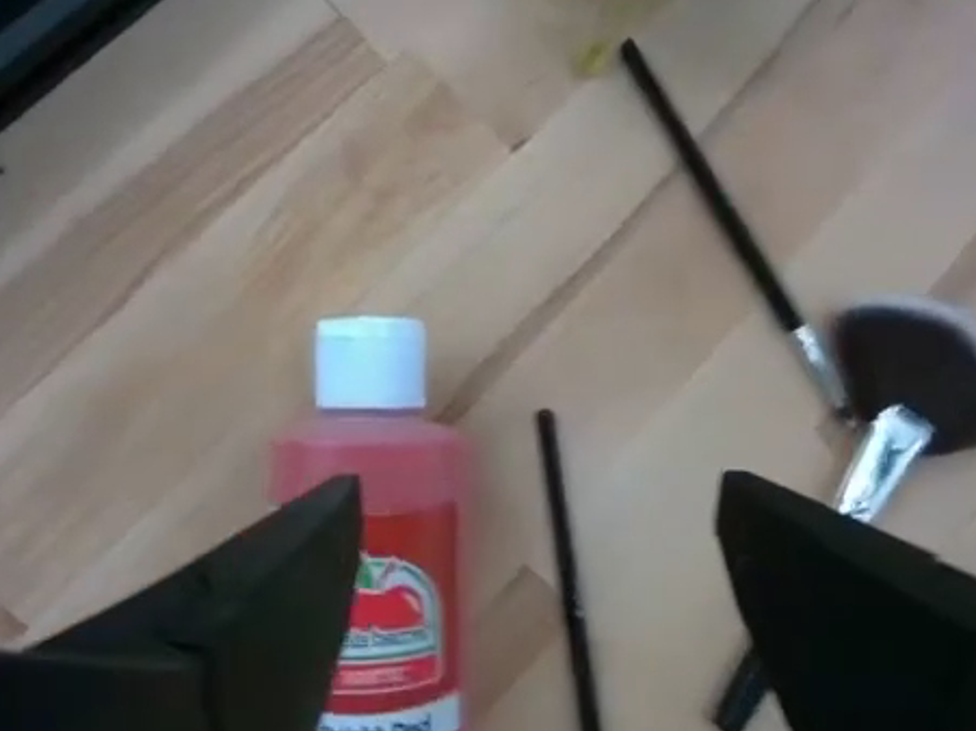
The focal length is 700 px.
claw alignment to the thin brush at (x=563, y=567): Right: 15 mm, down: 68 mm
